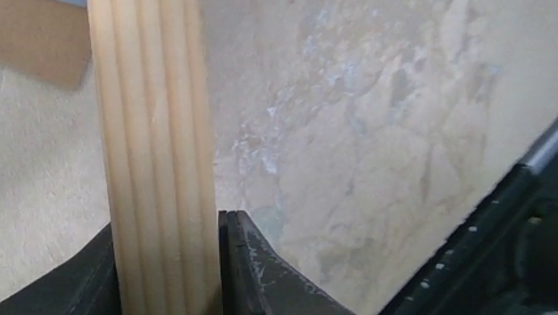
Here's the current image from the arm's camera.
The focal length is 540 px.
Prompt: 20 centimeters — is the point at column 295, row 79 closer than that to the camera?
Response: No.

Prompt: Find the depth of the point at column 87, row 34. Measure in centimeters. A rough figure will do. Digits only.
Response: 21

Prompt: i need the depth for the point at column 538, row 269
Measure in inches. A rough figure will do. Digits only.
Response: 13

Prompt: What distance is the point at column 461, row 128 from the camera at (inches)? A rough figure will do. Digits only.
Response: 13

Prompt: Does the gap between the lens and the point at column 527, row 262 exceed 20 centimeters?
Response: Yes.

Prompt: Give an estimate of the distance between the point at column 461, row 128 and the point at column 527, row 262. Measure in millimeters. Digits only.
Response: 90

